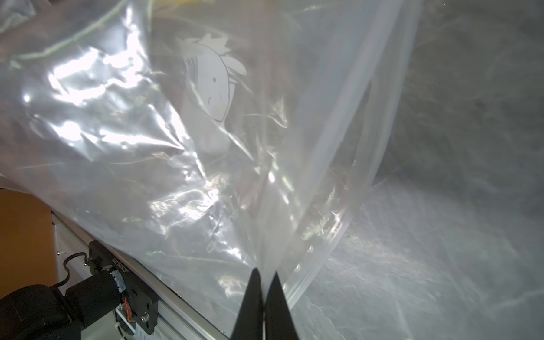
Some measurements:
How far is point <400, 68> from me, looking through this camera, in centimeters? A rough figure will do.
That's 13 cm.
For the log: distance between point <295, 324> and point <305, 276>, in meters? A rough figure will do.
Roughly 0.05 m in a straight line.
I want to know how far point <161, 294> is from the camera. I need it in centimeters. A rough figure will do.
31 cm, roughly.
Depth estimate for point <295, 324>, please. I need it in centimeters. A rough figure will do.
Estimated at 20 cm.
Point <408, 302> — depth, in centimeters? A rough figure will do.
It's 15 cm away.
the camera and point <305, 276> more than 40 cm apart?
no
